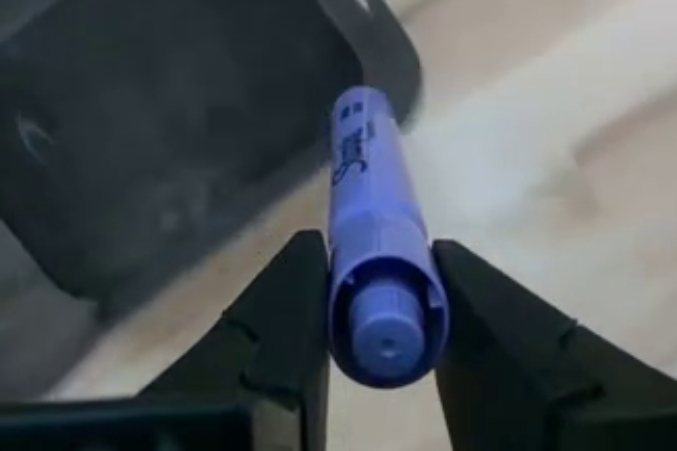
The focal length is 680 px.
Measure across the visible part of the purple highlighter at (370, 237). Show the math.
Physical size ≈ 1.4 cm
Edges: (331, 237), (426, 237)
Size in pixels = 426 - 331 = 95 px
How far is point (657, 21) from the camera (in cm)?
31.2
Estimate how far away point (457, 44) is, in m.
0.309
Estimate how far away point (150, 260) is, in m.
0.314
